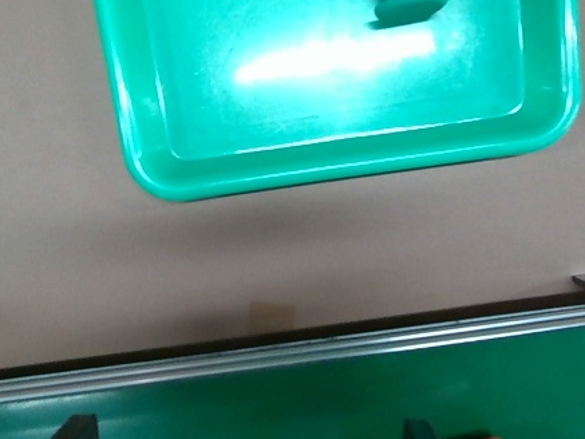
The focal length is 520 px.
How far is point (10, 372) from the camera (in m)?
0.345
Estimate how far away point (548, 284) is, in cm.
32.1
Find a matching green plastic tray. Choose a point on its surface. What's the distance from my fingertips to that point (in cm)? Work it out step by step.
Where the fingertips would meet: pixel (255, 431), depth ≈ 16.4 cm
Matching green plastic tray: pixel (257, 79), depth ≈ 30.2 cm
Forward = object depth - fingertip depth = 30.2 - 16.4 = 13.8 cm
Right of the fingertips ≈ -0.8 cm
Down from the fingertips ≈ -15.5 cm
Total distance = sqrt(forward^2 + right^2 + down^2) = sqrt(13.8^2 + (-0.8)^2 + (-15.5)^2) = 20.8 cm
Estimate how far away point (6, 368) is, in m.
0.344
